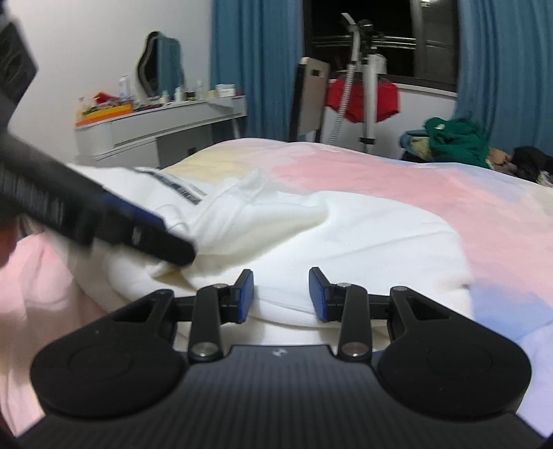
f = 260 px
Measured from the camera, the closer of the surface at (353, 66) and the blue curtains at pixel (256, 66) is the surface at (353, 66).
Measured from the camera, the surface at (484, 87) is 100 cm away.
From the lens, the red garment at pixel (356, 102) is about 122 cm away.
